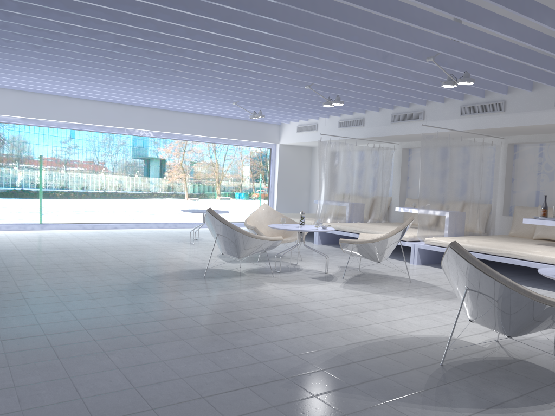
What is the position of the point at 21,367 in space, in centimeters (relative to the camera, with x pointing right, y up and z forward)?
(-138, -86, 258)

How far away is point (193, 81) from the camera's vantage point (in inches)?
279

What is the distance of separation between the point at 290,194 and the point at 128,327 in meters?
8.53

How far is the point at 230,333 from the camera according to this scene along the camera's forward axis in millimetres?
3321

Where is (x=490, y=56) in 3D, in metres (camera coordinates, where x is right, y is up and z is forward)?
(2.34, 1.67, 5.30)

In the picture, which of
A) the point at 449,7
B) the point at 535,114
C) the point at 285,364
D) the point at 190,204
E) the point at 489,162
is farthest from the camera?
the point at 190,204

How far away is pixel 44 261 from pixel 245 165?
775 centimetres

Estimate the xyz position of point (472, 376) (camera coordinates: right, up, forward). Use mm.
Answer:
(1117, -968, 2756)

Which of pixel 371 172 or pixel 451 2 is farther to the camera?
pixel 371 172

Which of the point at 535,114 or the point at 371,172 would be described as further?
the point at 371,172

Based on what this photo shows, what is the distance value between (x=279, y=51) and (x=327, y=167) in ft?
11.4

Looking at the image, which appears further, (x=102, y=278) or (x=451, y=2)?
(x=102, y=278)

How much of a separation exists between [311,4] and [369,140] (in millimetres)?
5544

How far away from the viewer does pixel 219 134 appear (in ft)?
34.5

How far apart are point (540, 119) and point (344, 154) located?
11.1ft

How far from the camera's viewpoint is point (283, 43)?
5.01 metres

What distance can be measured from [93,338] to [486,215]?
6.57 meters

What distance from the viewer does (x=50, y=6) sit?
408 cm

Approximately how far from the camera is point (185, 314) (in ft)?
12.3

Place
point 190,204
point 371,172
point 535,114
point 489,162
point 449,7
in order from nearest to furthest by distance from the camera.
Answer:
point 449,7, point 535,114, point 489,162, point 371,172, point 190,204

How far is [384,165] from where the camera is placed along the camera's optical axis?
957 cm

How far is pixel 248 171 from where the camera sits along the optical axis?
13.1 m

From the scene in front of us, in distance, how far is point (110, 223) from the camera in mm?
9488
